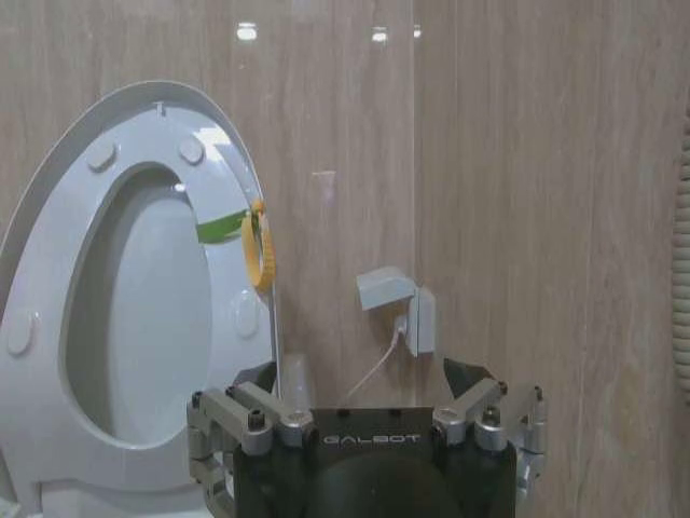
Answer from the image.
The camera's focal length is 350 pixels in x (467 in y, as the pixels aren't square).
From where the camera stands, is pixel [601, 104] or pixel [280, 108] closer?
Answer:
Pixel [601, 104] is nearer.
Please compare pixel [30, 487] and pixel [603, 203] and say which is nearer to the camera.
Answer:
Should be pixel [603, 203].
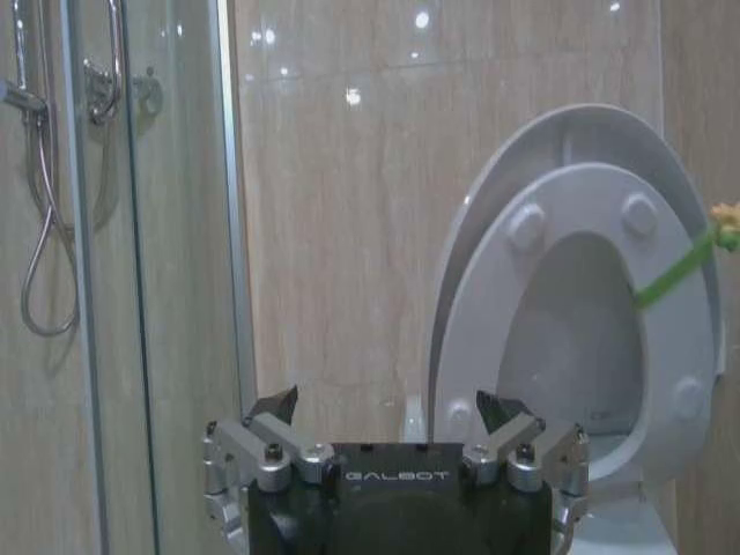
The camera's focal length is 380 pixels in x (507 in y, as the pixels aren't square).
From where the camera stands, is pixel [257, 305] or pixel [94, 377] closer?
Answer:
Pixel [94, 377] is nearer.
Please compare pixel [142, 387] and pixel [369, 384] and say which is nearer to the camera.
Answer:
Should be pixel [142, 387].
